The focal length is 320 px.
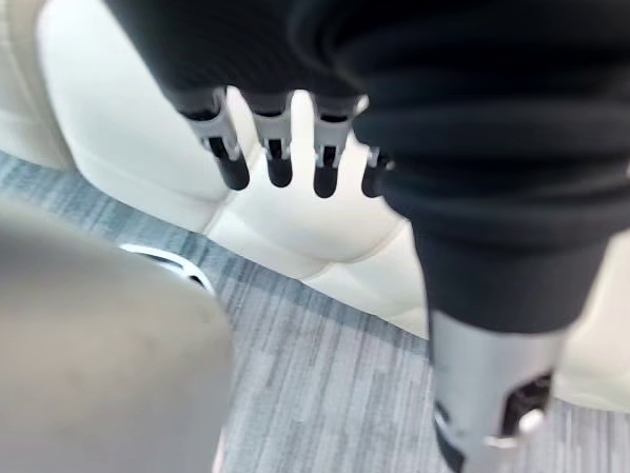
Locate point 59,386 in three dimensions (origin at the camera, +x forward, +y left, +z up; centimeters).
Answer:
(11.5, 9.2, -5.4)

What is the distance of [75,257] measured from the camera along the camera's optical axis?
13.9 cm

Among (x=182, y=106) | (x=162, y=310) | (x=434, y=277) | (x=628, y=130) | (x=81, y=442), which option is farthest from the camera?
(x=162, y=310)

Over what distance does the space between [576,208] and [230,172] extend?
130 millimetres

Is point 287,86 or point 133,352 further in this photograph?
point 133,352

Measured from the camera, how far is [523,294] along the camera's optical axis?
0.050 m

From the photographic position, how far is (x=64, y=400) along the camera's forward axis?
115 mm

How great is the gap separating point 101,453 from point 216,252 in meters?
0.521

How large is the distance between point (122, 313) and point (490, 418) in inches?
5.65

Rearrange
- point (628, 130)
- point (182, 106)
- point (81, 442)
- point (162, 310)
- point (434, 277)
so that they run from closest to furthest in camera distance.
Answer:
point (628, 130) < point (434, 277) < point (182, 106) < point (81, 442) < point (162, 310)

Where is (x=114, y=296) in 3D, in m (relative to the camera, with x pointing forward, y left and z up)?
(0.142, 0.089, -0.027)

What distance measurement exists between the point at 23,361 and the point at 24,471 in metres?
0.036

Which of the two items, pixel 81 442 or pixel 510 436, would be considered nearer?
pixel 510 436

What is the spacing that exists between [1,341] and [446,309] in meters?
0.141

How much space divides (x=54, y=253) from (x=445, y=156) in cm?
15.3

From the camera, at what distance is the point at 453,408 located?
0.067 meters

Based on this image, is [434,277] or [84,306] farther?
[84,306]

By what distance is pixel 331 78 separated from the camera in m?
0.065

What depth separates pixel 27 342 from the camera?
0.367 feet

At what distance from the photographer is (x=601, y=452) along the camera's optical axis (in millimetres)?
934

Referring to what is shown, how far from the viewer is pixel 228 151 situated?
13.1 centimetres

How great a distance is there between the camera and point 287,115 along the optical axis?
0.123 meters

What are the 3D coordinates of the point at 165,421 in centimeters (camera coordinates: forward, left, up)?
(15.4, 7.3, -9.1)
